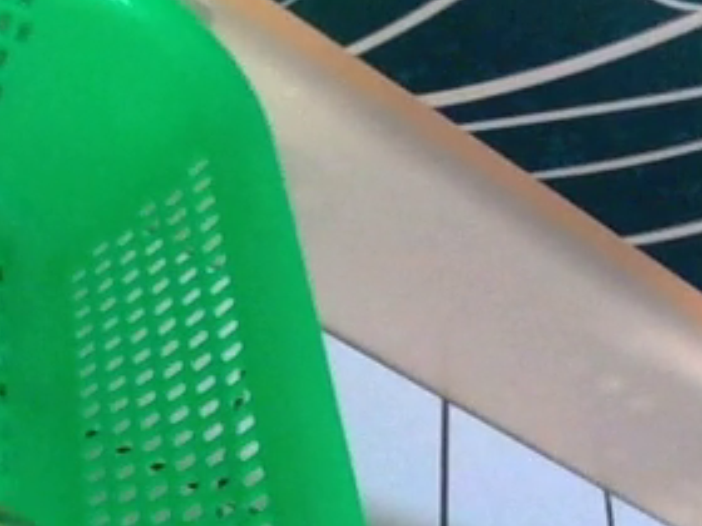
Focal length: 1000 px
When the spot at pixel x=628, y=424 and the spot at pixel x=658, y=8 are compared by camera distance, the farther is the spot at pixel x=628, y=424.
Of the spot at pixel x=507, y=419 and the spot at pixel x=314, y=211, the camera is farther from the spot at pixel x=507, y=419.
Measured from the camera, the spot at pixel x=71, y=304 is 0.316 m away.
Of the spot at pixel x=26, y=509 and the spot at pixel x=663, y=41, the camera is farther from the spot at pixel x=663, y=41.
